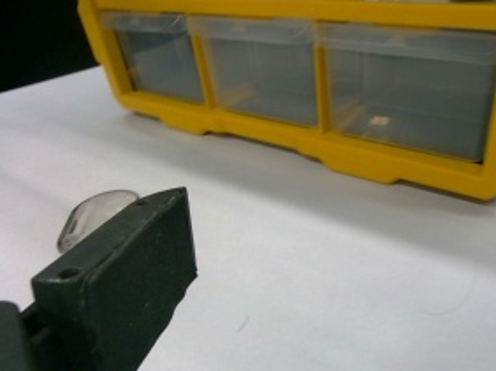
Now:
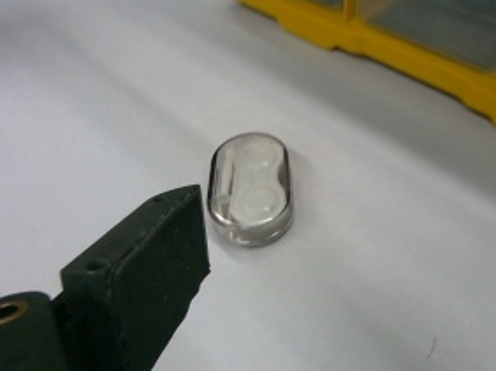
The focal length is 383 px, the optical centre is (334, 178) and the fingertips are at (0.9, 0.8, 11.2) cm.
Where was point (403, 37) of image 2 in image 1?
[253, 114]
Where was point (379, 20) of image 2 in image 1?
[236, 106]
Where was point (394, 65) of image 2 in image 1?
[249, 136]
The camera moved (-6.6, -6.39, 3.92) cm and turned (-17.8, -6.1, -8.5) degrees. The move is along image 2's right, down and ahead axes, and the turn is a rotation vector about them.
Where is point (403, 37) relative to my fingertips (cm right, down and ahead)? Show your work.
In image 1: (253, 114)
Lens distortion: small
Without the rotation = (253, 114) rotated by (17.8, 6.1, 8.5) degrees = (309, -27)
Disparity in x = 309 - 403 = -94 px
Pixels from centre = 309 - 334 = -25 px
Depth = (focal length * move right - pixels from centre * move ahead) / disparity = (383 * (-6.6) - (-25) * 3.92) / (-94) = (-2527.8 - (-98)) / (-94) = -2429.8 / (-94) = 25.8 cm
Right of the camera = (x - centre x) * depth / focal length = (403 - 334) * 25.8 / 383 = 4.6 cm
Down from the camera = (y - centre y) * depth / focal length = (37 - 178) * 25.8 / 383 = -9.5 cm
Offset = (right, down, depth) - fingertips = (4.6, -9.5, 25.8) - (0.9, 0.8, 11.2) = (3.7, -10.3, 14.6) cm
If I closed now, would that point be between the fingertips? no
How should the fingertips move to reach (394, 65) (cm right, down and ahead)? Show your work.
In image 1: (249, 136)
Lens distortion: small
Without the rotation = (249, 136) rotated by (17.8, 6.1, 8.5) degrees = (302, -1)
Disparity in x = 302 - 394 = -92 px
Pixels from centre = 302 - 334 = -32 px
Depth = (focal length * move right - pixels from centre * move ahead) / disparity = (383 * (-6.6) - (-32) * 3.92) / (-92) = (-2527.8 - (-125.44)) / (-92) = -2402.36 / (-92) = 26.1 cm
Right of the camera = (x - centre x) * depth / focal length = (394 - 334) * 26.1 / 383 = 4.1 cm
Down from the camera = (y - centre y) * depth / focal length = (65 - 178) * 26.1 / 383 = -7.7 cm
Offset = (right, down, depth) - fingertips = (4.1, -7.7, 26.1) - (0.9, 0.8, 11.2) = (3.2, -8.5, 14.9) cm
If I closed now, would that point be between the fingertips? no
